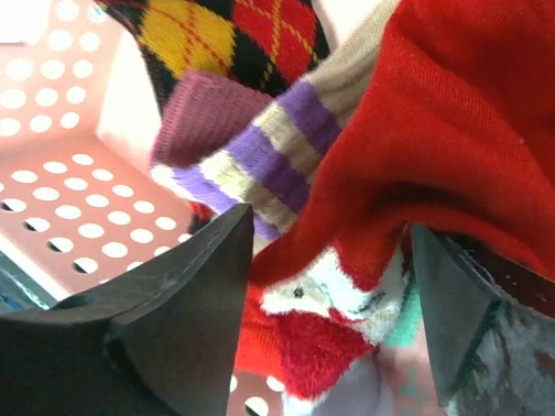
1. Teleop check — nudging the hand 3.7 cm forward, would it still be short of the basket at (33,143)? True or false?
true
